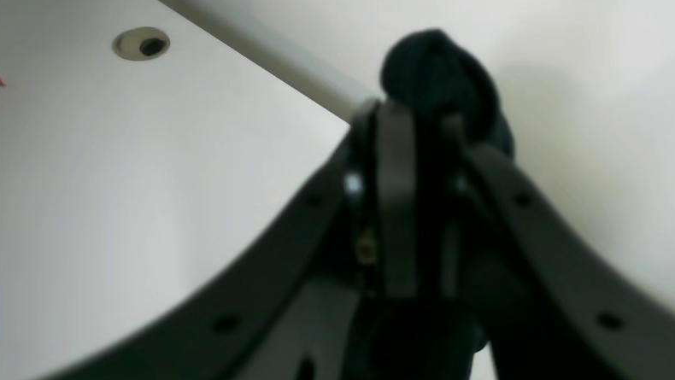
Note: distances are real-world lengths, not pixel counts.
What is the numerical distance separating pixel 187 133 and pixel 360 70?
243mm

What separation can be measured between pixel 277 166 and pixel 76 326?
0.805ft

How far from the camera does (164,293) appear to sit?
0.487 metres

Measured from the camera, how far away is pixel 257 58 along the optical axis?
0.810 metres

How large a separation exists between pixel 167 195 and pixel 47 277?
127 millimetres

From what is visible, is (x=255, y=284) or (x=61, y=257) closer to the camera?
(x=255, y=284)

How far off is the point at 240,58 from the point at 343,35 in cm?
15.4

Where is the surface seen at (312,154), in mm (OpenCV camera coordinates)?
(-28, -46, 599)

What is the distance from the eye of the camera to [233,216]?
540 mm

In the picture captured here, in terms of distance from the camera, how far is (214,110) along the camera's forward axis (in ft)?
2.062

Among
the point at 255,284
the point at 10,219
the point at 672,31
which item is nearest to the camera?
the point at 255,284

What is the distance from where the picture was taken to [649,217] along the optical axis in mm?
485

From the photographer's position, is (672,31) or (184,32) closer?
(672,31)

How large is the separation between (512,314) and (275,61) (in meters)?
0.755

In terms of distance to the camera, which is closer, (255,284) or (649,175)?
(255,284)

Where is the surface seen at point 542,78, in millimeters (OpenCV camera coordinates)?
(226, -124, 481)

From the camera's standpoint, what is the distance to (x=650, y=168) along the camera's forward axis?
0.454m

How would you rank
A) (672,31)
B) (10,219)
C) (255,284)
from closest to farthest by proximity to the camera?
(255,284) < (672,31) < (10,219)

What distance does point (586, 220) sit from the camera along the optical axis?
1.787ft

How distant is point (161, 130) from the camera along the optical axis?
60.7 cm

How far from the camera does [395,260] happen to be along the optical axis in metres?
0.100

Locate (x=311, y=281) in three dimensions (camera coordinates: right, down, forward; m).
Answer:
(-0.003, 0.014, 0.074)

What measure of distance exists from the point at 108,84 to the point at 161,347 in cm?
66.3
